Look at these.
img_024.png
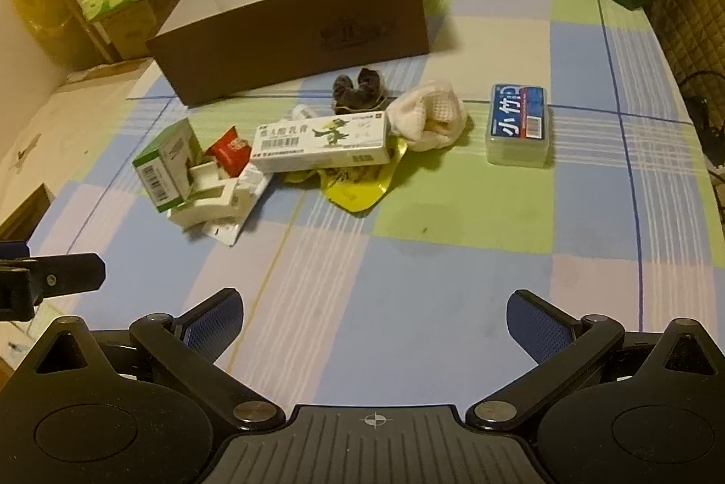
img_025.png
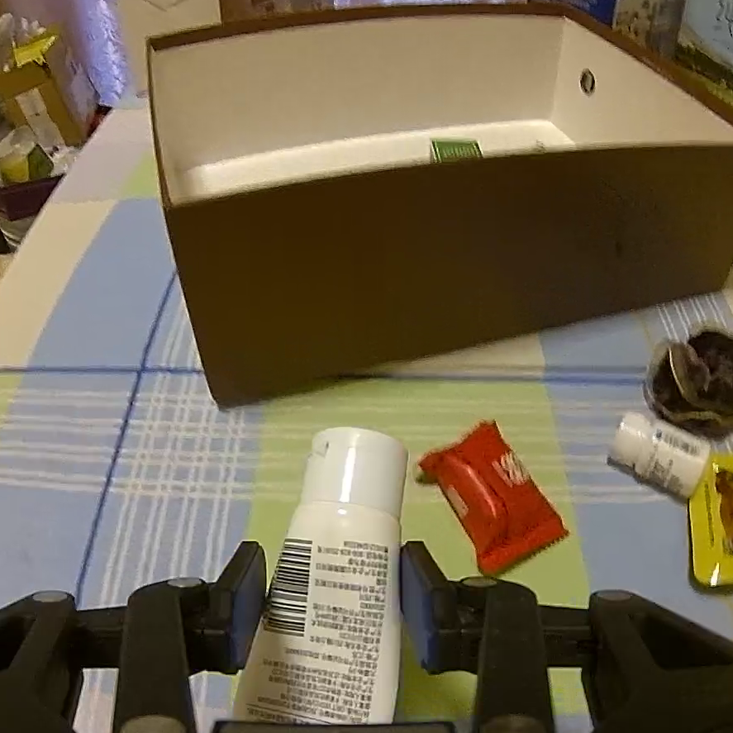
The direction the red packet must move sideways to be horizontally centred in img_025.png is left.
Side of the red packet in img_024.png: left.
